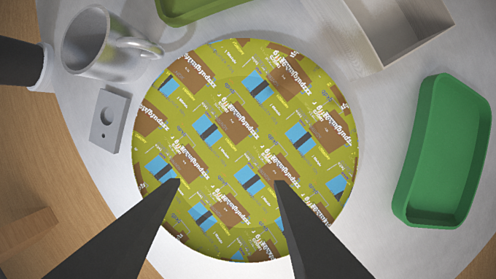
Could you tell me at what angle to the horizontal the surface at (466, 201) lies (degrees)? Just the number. 89
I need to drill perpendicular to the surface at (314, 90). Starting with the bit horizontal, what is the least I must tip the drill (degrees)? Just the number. 57
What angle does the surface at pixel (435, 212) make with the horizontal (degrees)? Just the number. 0
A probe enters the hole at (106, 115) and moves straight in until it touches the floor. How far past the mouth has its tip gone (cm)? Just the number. 0.8
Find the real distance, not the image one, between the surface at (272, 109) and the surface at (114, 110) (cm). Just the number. 19.9
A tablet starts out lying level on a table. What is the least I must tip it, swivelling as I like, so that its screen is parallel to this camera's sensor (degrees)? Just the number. 7
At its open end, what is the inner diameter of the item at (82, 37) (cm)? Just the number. 6.8
